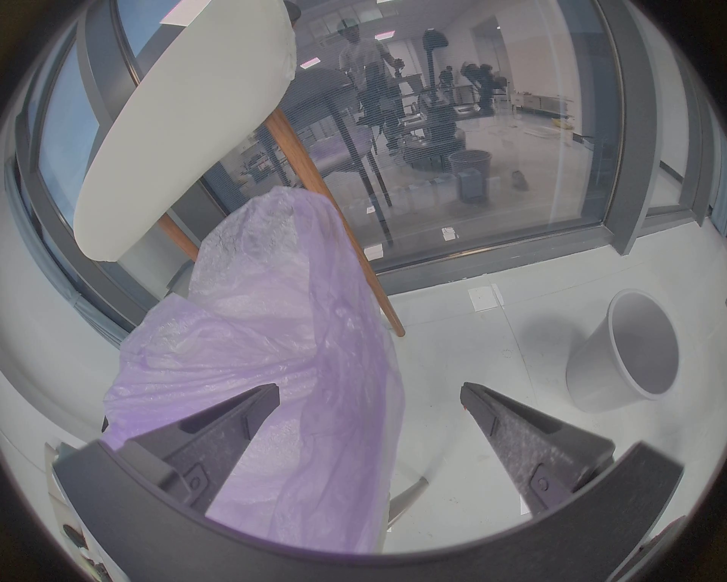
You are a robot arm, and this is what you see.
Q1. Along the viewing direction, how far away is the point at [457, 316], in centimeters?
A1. 59.3cm

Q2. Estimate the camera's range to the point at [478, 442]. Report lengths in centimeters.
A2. 35.9cm

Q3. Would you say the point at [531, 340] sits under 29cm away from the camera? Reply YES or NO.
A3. NO

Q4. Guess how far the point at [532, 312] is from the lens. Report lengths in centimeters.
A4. 49.3cm

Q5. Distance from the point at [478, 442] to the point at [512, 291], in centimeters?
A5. 47.3cm

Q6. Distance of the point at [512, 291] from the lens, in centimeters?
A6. 56.3cm

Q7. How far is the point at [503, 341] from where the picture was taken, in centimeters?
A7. 48.3cm

